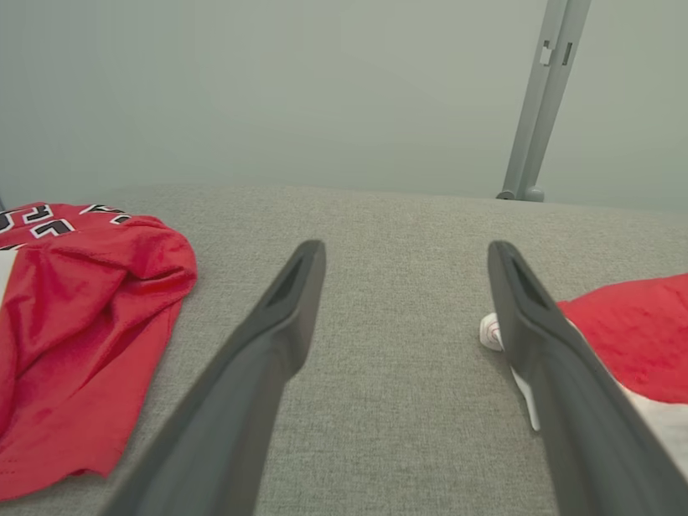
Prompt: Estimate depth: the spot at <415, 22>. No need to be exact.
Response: 0.59 m.

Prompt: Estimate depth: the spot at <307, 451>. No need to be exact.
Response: 0.21 m.

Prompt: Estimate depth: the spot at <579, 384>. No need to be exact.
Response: 0.06 m.

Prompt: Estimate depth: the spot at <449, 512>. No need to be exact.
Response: 0.19 m.

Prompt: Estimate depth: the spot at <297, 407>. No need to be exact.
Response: 0.23 m.

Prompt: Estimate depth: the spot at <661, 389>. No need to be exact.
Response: 0.17 m.

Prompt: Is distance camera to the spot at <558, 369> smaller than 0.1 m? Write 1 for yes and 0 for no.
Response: 1

